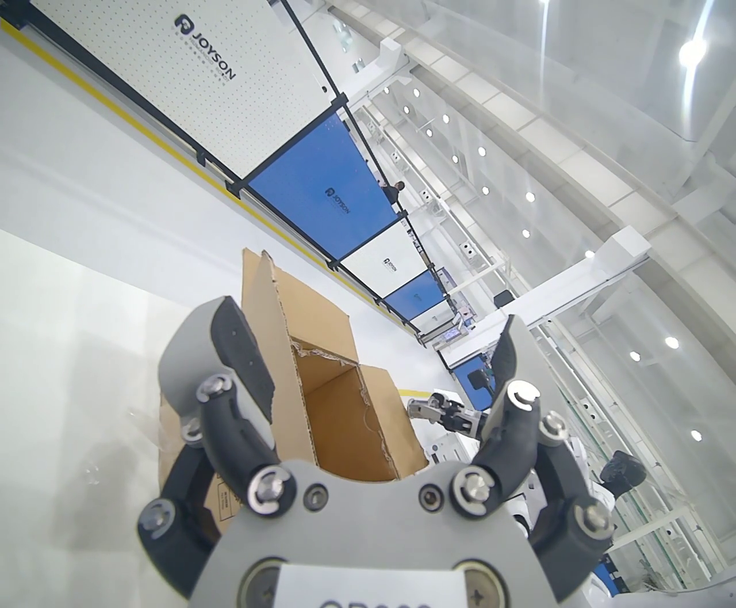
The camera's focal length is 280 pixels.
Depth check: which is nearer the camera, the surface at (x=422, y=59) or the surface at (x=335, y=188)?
The surface at (x=335, y=188) sits closer.
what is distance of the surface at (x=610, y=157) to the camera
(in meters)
Looks like 6.63 m.
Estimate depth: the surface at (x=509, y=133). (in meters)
I'd say 7.94 m.
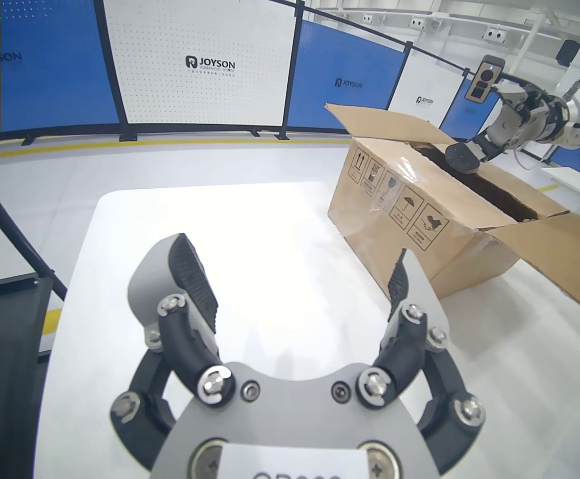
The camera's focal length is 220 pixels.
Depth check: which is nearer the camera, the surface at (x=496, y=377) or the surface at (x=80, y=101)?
The surface at (x=496, y=377) sits closer.
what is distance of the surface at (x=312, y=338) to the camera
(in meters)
Looks like 0.26 m.
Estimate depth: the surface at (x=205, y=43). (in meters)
I'd say 1.65 m.
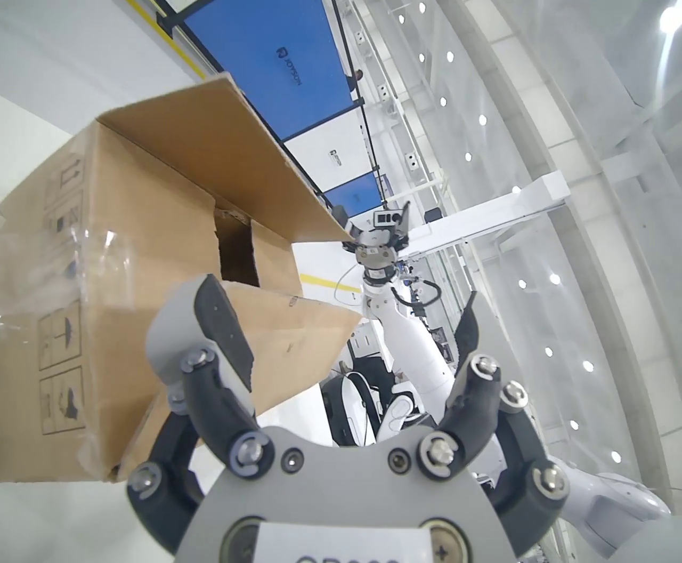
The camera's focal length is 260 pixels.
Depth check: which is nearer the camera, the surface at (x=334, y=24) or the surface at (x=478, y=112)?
The surface at (x=334, y=24) sits closer.
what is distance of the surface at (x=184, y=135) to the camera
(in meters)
Looks like 0.19 m.
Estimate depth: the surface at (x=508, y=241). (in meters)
I'd say 8.67 m.
